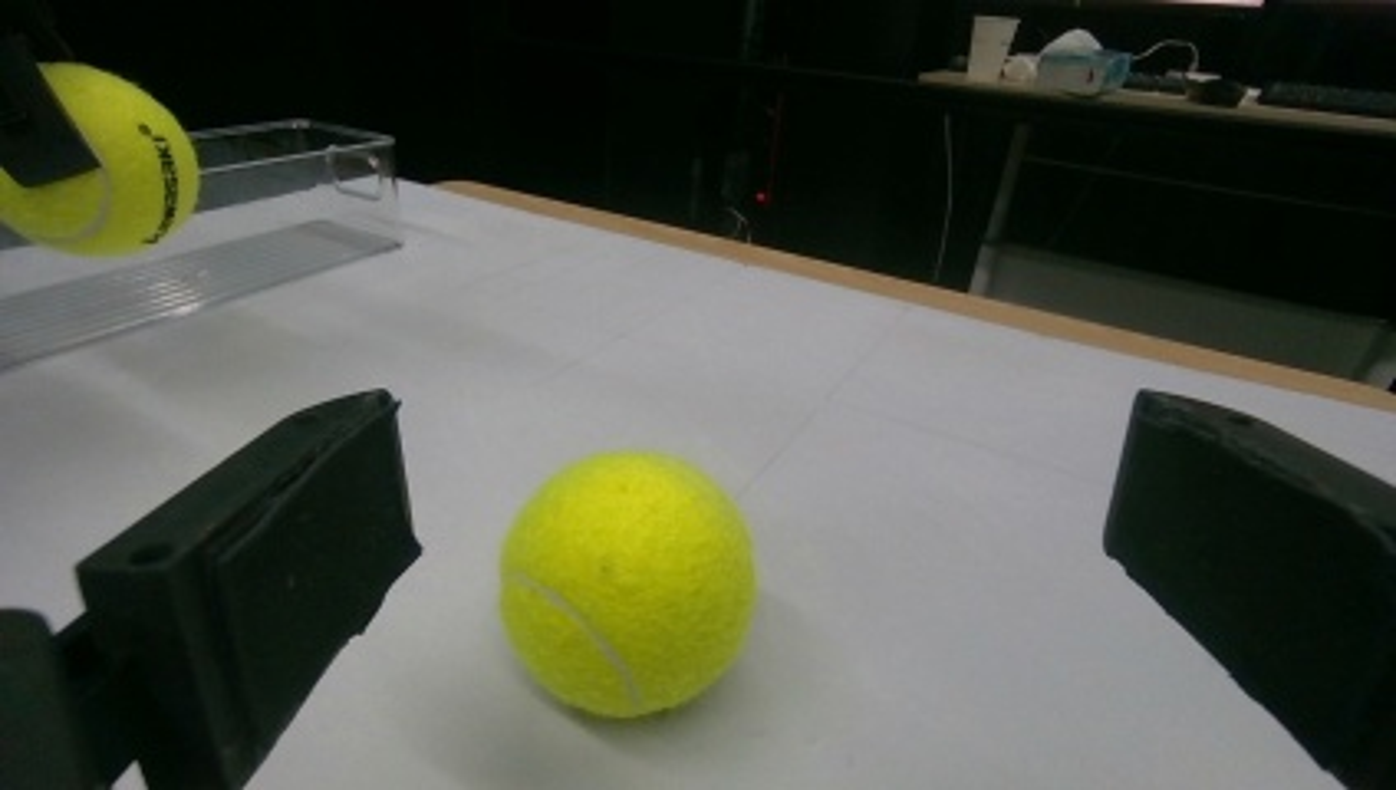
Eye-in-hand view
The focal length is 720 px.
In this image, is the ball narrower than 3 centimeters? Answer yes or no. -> No
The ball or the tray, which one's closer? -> ball
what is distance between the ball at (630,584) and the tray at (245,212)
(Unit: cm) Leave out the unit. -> 36.0
